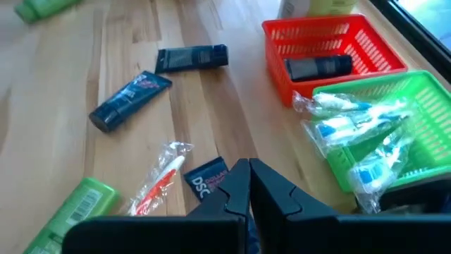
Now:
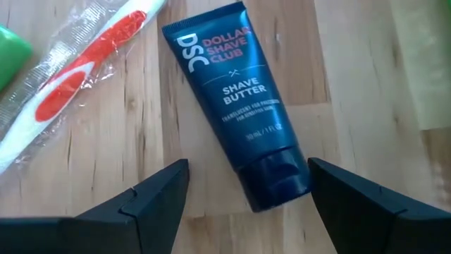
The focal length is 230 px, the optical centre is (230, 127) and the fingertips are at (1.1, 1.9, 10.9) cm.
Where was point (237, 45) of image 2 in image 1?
[222, 180]
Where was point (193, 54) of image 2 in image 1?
[201, 188]
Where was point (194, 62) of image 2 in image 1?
[203, 192]
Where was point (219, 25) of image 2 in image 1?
[211, 169]
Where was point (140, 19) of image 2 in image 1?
[173, 172]
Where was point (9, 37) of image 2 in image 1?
[114, 192]
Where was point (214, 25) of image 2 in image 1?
[209, 169]
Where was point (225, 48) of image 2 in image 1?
[217, 183]
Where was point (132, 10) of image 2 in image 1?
[170, 169]
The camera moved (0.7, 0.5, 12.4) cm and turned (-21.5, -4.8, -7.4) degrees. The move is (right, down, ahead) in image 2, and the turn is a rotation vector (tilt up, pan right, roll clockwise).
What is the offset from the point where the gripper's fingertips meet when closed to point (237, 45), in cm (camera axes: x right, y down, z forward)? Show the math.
Same point in image 1: (222, 180)
Lens distortion: small
Corrected for the turn = (222, 180) rotated by (21.5, 4.8, 7.4) degrees = (240, 93)
Shift in y = 93 - 45 = 48 px
Pixels from centre = 93 - 127 = -34 px
Depth = (focal length * move down - pixels from centre * move ahead) / shift = (230 * 0.5 - (-34) * 12.4) / 48 = (115 - (-421.6)) / 48 = 536.6 / 48 = 11.2 cm
Right of the camera = (x - centre x) * depth / focal length = (237 - 230) * 11.2 / 230 = 0.3 cm
Down from the camera = (y - centre y) * depth / focal length = (45 - 127) * 11.2 / 230 = -4.0 cm
From the fingertips = (right, down, depth) - fingertips = (0.3, -4.0, 11.2) - (1.1, 1.9, 10.9) = (-0.8, -5.9, 0.3) cm
Between the fingers? no
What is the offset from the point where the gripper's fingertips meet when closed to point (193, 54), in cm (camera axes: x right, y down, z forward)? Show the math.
Same point in image 1: (201, 188)
Lens distortion: small
Corrected for the turn = (201, 188) rotated by (21.5, 4.8, 7.4) degrees = (219, 97)
Shift in y = 97 - 54 = 43 px
Pixels from centre = 97 - 127 = -30 px
Depth = (focal length * move down - pixels from centre * move ahead) / shift = (230 * 0.5 - (-30) * 12.4) / 43 = (115 - (-372)) / 43 = 487 / 43 = 11.3 cm
Right of the camera = (x - centre x) * depth / focal length = (193 - 230) * 11.3 / 230 = -1.8 cm
Down from the camera = (y - centre y) * depth / focal length = (54 - 127) * 11.3 / 230 = -3.6 cm
From the fingertips = (right, down, depth) - fingertips = (-1.8, -3.6, 11.3) - (1.1, 1.9, 10.9) = (-2.9, -5.5, 0.4) cm
Between the fingers? no
